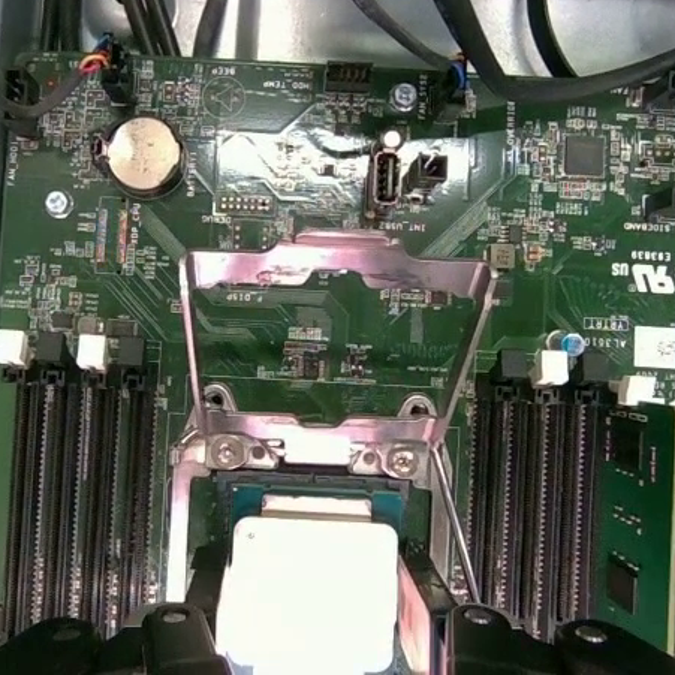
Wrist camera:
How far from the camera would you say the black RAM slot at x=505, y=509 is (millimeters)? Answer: 160 millimeters
